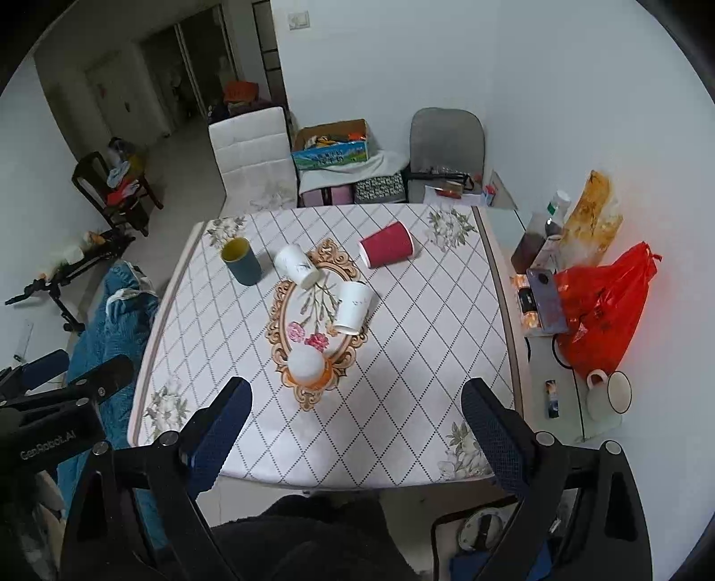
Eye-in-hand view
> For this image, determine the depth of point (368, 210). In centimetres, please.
Roughly 83 centimetres.
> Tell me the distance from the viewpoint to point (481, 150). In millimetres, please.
Roughly 1062 millimetres.
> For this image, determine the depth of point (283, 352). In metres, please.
Roughly 0.62 metres.
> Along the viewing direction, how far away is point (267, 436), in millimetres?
Roughly 527 millimetres.
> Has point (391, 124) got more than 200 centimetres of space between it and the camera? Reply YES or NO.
NO.
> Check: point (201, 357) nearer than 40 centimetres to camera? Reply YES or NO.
NO.
